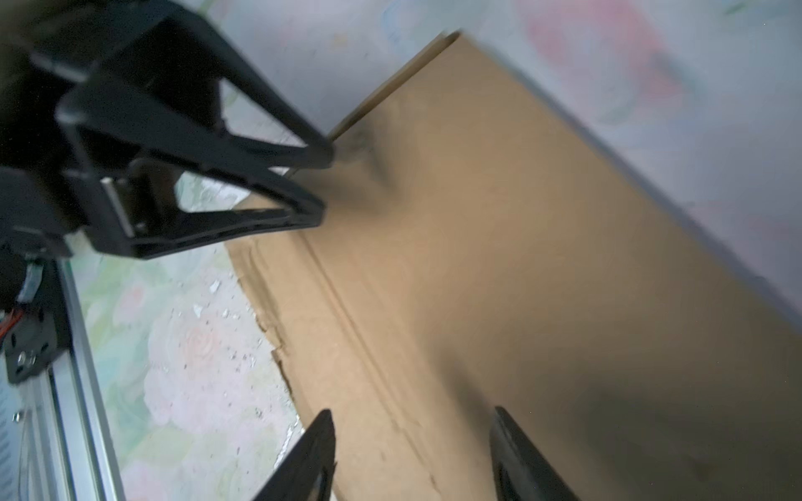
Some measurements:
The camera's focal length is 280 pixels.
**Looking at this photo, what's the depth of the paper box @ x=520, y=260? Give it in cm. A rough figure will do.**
Around 15cm.

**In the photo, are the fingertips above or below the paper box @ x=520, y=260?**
Below.

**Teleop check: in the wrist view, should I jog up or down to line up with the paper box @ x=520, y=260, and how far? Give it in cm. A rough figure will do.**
Up by 2cm.

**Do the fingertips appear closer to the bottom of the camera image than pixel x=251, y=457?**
No.

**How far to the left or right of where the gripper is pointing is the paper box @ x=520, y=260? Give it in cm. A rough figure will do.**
Right by 6cm.

